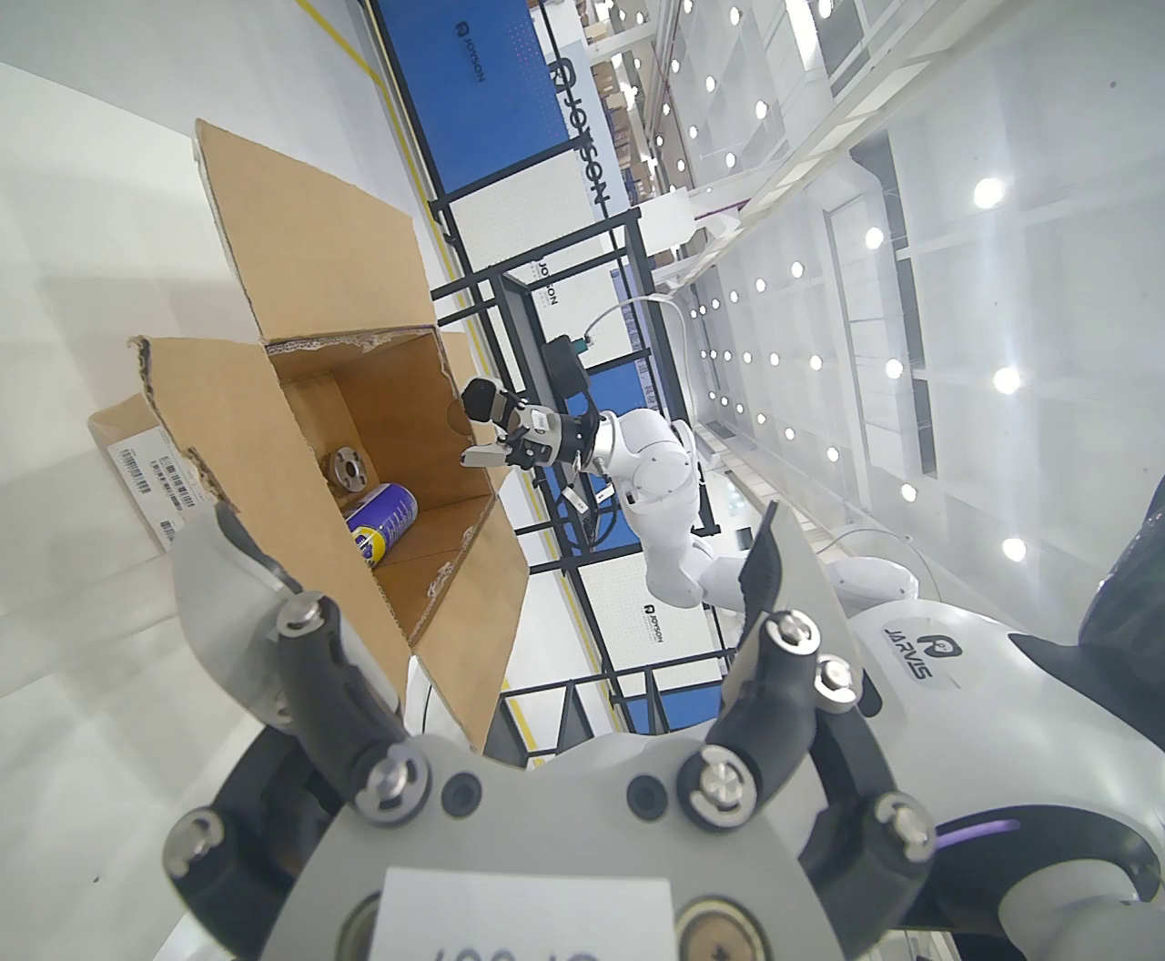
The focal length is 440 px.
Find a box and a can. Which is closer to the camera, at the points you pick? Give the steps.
Box: pixel (309, 255), depth ≈ 30.3 cm
Can: pixel (382, 515), depth ≈ 48.6 cm
Comparison: 30.3 < 48.6
Closer: box
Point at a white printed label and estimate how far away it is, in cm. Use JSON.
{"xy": [159, 479], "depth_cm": 29.0}
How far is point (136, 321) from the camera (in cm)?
33.1
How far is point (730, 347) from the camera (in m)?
6.177
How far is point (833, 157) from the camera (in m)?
4.076
